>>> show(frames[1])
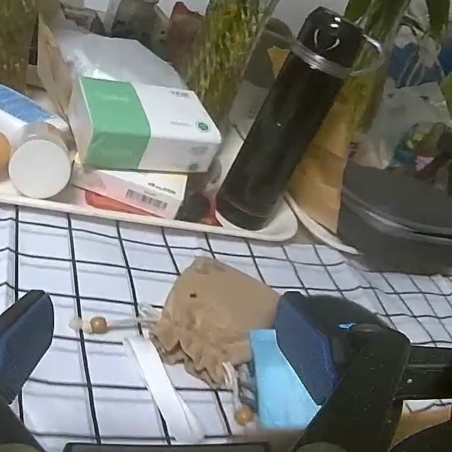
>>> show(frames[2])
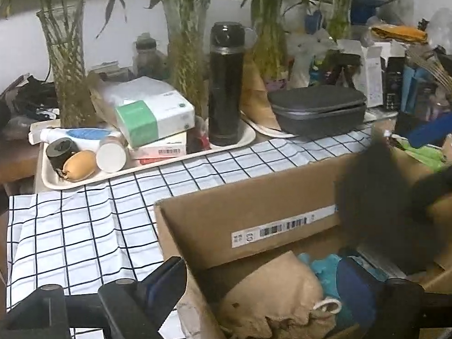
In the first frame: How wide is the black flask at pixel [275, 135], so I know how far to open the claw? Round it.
Just about 6 cm.
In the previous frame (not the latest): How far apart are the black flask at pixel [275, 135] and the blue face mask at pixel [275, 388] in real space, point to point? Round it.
~26 cm
